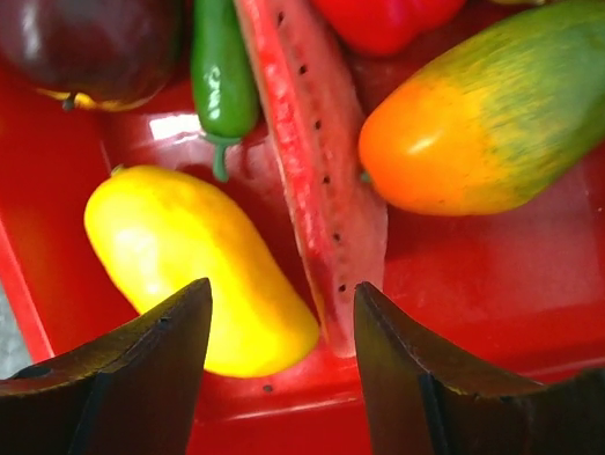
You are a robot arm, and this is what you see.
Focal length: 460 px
Along the viewing direction, how far away is the surface at (73, 287) (metres)?
0.200m
Say the depth of the surface at (370, 20). I need it in metres.
0.164m
From the camera, how far is the surface at (107, 389) (metres)?
0.070m
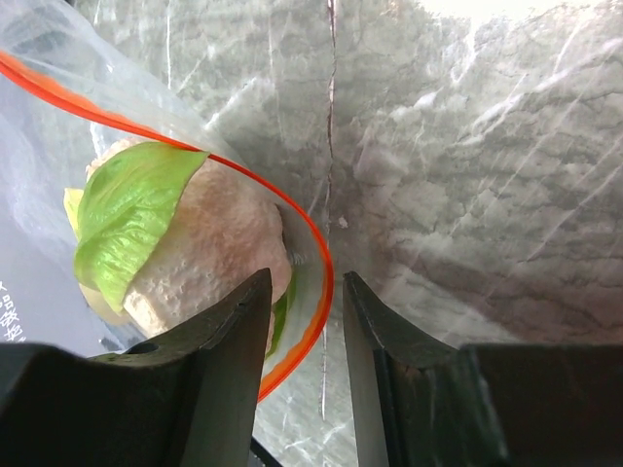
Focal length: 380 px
Along the viewing direction, how far away is the surface at (419, 90) (metres)?
0.128m
Say the depth of the surface at (485, 37). I need it in metres.
0.109m
From the camera, how far is the surface at (548, 206) (metres)?
0.113m
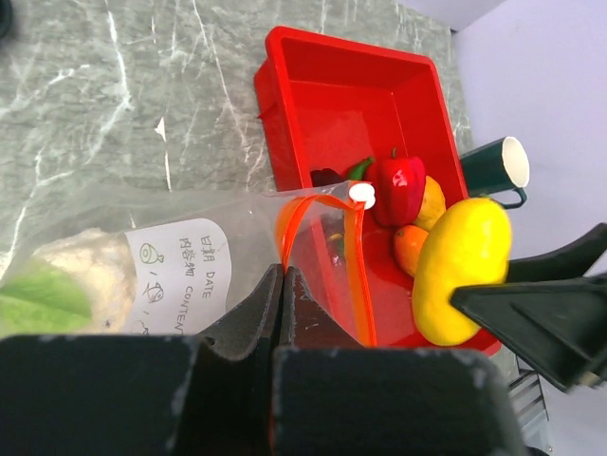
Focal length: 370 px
Along the viewing direction, how far away is the surface at (156, 34) (metres)?
0.395m
Say the depth of the surface at (435, 326). I need it in metres.
0.263m
From the camera, how far is the surface at (265, 141) (metres)?
0.450m
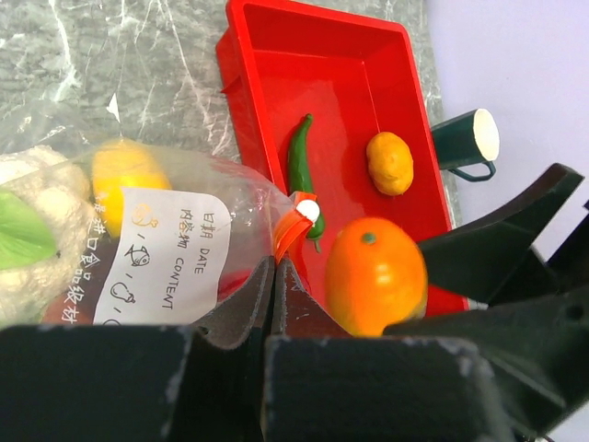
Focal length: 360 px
Along the viewing direction, how far away is the surface at (372, 369) (metres)?
0.031m
Say the depth of the surface at (563, 280). I need it in metres.
0.187m
From the camera, how far is the surface at (43, 413) (metres)?
0.029m
